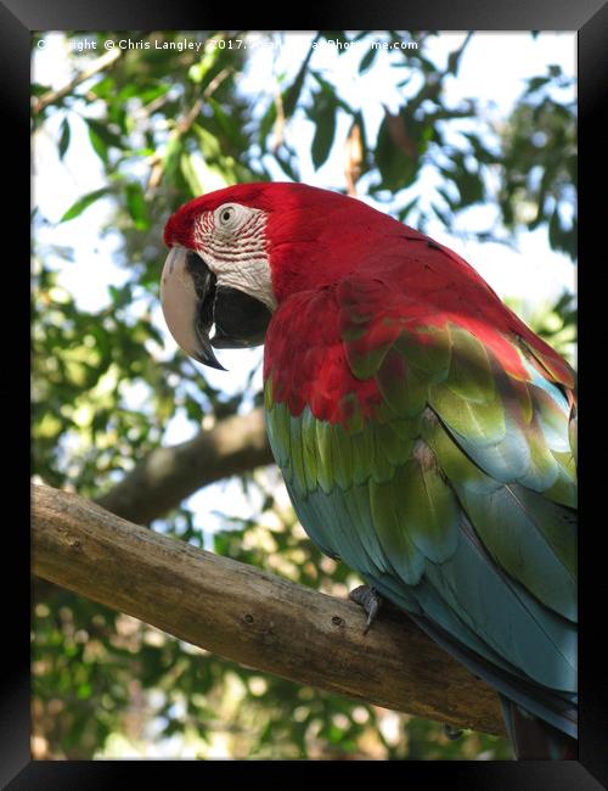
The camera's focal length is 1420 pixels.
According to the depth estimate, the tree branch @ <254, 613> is 1022 mm from the camera.
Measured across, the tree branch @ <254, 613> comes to 68 mm.
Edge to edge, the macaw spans 215 mm.
